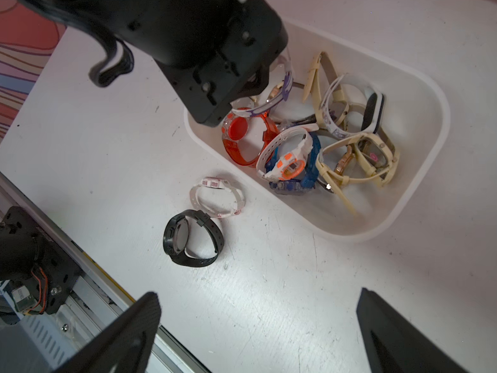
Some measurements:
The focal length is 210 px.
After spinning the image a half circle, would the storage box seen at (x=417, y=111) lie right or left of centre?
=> left
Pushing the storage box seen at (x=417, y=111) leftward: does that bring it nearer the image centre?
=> yes
